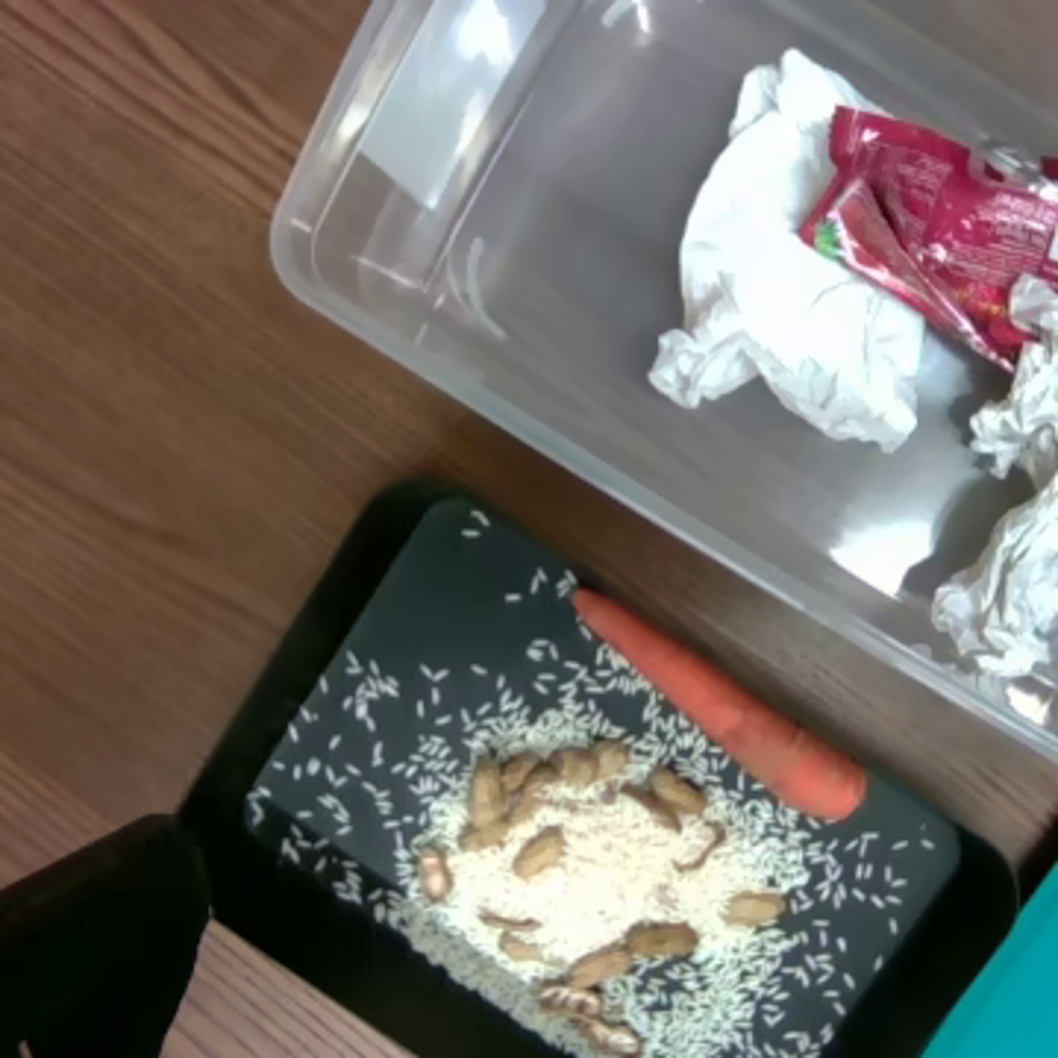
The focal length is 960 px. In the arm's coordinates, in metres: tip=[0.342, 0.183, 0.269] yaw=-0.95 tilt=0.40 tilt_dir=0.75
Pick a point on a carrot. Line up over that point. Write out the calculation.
Carrot: at (797, 765)
Going straight down, the gripper lands at: (696, 580)
Gap right in the picture ≈ 0.038 m
Gap up in the picture ≈ -0.063 m
Picture right, in the arm's axes = (cos(yaw), sin(yaw)) = (cos(-0.95), sin(-0.95)) = (0.582, -0.813)
Picture up, in the arm's axes = (-sin(yaw), cos(yaw)) = (0.813, 0.582)
Move = gap right × picture right + gap up × picture up = 0.038 × (0.582, -0.813) + (-0.063) × (0.813, 0.582) = (-0.029, -0.068) m
New position = tip + move = (0.342, 0.183) + (-0.029, -0.068) = (0.313, 0.115) m
Length of the move = √((-0.029)² + (-0.068)²) = 0.074 m
Lined up before moving (within 0.02 m)? 0.074 ≥ 0.02, so no
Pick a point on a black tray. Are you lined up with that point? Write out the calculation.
Black tray: at (445, 589)
Going straight down, the gripper lands at: (696, 580)
Gap right in the picture ≈ -0.098 m
Gap up in the picture ≈ -0.004 m
Picture right, in the arm's axes = (cos(yaw), sin(yaw)) = (cos(-0.95), sin(-0.95)) = (0.582, -0.813)
Picture up, in the arm's axes = (-sin(yaw), cos(yaw)) = (0.813, 0.582)
Move = gap right × picture right + gap up × picture up = -0.098 × (0.582, -0.813) + (-0.004) × (0.813, 0.582) = (-0.060, 0.077) m
New position = tip + move = (0.342, 0.183) + (-0.060, 0.077) = (0.282, 0.260) m
Length of the move = √((-0.060)² + 0.077²) = 0.098 m
Lined up (within 0.02 m)? 0.098 ≥ 0.02, so no
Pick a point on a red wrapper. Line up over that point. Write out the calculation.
Red wrapper: at (941, 224)
Going straight down, the gripper lands at: (696, 580)
Gap right in the picture ≈ 0.079 m
Gap up in the picture ≈ 0.123 m
Picture right, in the arm's axes = (cos(yaw), sin(yaw)) = (cos(-0.95), sin(-0.95)) = (0.582, -0.813)
Picture up, in the arm's axes = (-sin(yaw), cos(yaw)) = (0.813, 0.582)
Move = gap right × picture right + gap up × picture up = 0.079 × (0.582, -0.813) + 0.123 × (0.813, 0.582) = (0.146, 0.007) m
New position = tip + move = (0.342, 0.183) + (0.146, 0.007) = (0.488, 0.190) m
Length of the move = √(0.146² + 0.007²) = 0.146 m
Lined up before moving (within 0.02 m)? 0.146 ≥ 0.02, so no
